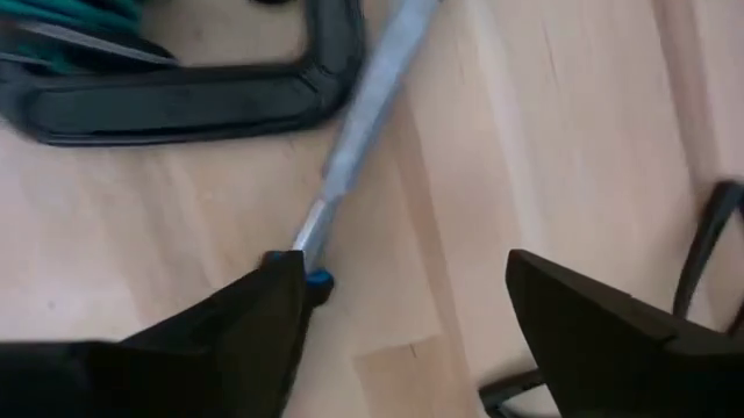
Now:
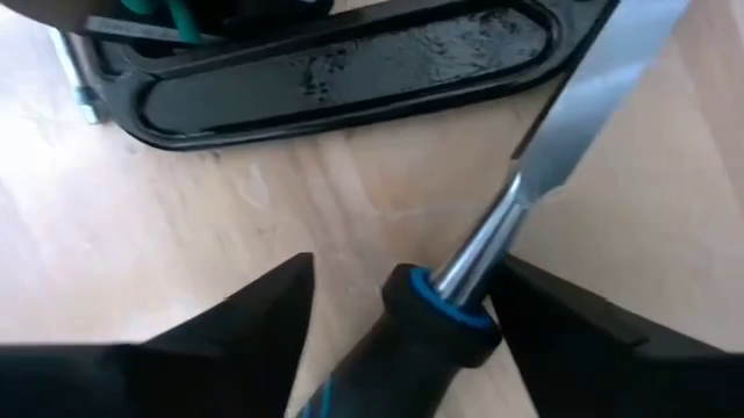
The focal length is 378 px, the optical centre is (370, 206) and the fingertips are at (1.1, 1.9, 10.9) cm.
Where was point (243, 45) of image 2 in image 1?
[108, 79]
